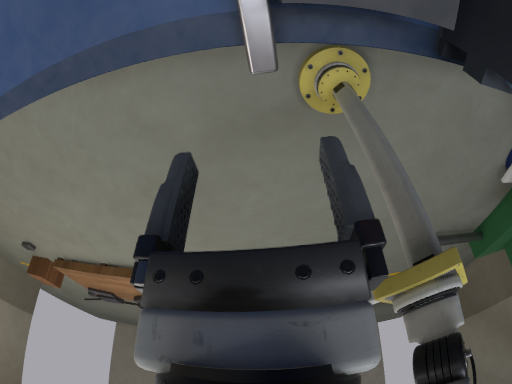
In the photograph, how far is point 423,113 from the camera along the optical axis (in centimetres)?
114.9

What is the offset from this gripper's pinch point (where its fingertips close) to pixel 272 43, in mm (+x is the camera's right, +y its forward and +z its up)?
(16, 67, 119)

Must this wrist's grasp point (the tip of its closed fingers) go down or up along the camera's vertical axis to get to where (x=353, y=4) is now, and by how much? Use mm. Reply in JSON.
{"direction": "up", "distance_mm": 104}

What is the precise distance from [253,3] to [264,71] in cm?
7.1

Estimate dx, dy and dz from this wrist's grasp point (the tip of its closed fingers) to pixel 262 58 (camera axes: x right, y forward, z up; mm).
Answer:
(6, 79, 109)

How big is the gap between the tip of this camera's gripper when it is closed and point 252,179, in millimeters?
1468

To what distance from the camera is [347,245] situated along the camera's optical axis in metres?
0.067

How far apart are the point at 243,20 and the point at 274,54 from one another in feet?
0.149

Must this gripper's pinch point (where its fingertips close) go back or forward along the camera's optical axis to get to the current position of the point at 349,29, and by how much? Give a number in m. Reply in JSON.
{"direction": "forward", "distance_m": 0.063}

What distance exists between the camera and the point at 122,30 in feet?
0.604

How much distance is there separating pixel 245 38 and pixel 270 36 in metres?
0.023

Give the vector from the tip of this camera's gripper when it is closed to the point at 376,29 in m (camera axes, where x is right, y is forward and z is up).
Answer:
(0.125, 0.058, 0.148)

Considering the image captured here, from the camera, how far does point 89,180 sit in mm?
1575

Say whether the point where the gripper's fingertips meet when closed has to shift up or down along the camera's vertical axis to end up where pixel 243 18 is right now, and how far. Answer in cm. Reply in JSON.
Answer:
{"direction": "up", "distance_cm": 13.6}

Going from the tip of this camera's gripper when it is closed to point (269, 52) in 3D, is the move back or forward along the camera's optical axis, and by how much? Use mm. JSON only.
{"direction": "forward", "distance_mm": 74}

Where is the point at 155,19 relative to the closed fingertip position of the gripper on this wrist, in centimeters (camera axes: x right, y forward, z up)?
(-10.0, 5.2, 15.1)

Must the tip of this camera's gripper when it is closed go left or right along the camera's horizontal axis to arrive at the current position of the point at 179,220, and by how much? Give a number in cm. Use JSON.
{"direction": "left", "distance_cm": 3.4}

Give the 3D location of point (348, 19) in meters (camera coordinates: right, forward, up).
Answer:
(0.092, 0.183, 0.171)

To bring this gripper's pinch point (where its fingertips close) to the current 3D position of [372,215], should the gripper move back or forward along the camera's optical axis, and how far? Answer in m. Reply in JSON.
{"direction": "back", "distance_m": 0.045}

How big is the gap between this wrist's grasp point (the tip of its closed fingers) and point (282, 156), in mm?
1337
